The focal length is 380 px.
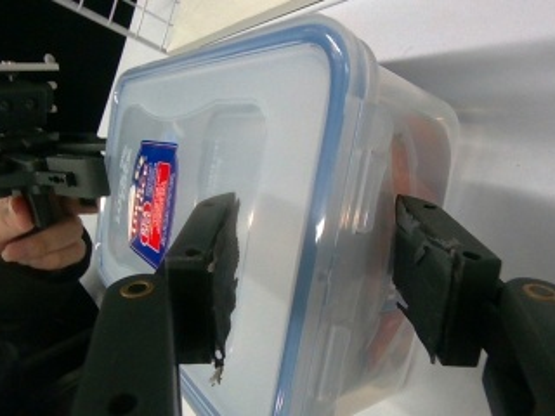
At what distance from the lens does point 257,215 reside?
0.302 feet

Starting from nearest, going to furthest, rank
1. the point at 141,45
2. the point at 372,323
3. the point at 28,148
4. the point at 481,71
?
the point at 372,323 → the point at 481,71 → the point at 28,148 → the point at 141,45

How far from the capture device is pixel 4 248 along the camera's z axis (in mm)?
294

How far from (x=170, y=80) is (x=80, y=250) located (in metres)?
0.202

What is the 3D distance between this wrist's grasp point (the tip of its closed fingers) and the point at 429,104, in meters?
0.054

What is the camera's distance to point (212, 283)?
7.3 centimetres

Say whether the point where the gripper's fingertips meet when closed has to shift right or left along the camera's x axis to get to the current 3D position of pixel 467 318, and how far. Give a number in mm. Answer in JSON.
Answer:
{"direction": "right", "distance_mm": 28}

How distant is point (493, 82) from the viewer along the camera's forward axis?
141mm

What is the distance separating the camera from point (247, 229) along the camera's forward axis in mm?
95

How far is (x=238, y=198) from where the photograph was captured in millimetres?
99

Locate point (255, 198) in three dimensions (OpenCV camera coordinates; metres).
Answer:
(-0.005, -0.002, 0.093)

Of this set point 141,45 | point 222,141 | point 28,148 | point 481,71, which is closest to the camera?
point 222,141

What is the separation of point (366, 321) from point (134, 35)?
0.373 metres

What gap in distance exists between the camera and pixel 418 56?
6.66 inches

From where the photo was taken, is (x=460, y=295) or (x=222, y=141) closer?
(x=460, y=295)

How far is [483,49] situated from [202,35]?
9.59 inches

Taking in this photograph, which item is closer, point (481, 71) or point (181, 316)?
point (181, 316)

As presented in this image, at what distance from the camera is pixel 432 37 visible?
0.545 feet

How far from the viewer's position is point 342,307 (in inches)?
3.17

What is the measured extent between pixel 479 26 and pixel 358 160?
0.117 m

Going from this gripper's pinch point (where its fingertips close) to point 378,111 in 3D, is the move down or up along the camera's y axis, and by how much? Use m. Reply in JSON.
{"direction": "up", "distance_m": 0.027}

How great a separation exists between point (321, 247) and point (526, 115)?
0.103 meters

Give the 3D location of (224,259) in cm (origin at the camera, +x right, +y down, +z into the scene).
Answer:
(-1.2, 1.1, 8.4)

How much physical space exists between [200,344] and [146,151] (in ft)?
0.434

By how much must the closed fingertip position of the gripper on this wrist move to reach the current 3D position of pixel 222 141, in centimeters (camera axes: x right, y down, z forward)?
(-2.6, -2.7, 0.5)

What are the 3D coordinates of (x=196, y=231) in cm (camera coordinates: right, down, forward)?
(-1.7, 0.5, 8.2)

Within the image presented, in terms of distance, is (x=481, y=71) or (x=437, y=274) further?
(x=481, y=71)
